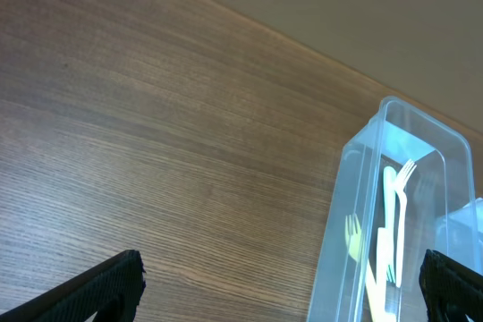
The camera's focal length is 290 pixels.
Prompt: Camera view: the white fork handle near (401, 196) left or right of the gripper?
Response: Right.

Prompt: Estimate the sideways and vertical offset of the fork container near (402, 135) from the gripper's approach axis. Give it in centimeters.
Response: Right by 15.4 cm, then down by 6.1 cm.

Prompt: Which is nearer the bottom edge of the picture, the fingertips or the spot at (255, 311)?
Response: The spot at (255, 311).

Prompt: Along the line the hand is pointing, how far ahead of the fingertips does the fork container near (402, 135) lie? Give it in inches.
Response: 11.0 in.

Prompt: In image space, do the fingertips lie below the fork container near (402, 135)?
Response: Yes.

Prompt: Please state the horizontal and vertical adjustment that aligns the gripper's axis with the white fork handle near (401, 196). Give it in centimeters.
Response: Right by 16.2 cm, then down by 14.5 cm.

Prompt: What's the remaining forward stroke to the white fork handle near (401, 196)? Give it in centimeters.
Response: 26.7 cm.

